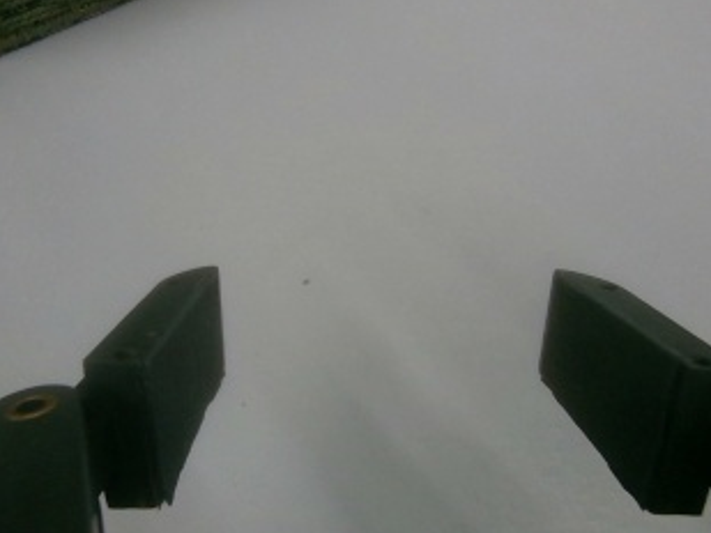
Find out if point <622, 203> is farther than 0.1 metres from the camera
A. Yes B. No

A. Yes

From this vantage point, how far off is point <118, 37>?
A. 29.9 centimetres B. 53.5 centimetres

A. 29.9 centimetres

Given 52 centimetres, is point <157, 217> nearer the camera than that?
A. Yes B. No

A. Yes

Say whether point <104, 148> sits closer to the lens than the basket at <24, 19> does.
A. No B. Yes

B. Yes

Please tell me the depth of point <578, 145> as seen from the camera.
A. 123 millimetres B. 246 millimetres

B. 246 millimetres

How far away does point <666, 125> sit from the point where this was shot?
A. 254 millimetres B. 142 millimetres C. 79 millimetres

A. 254 millimetres

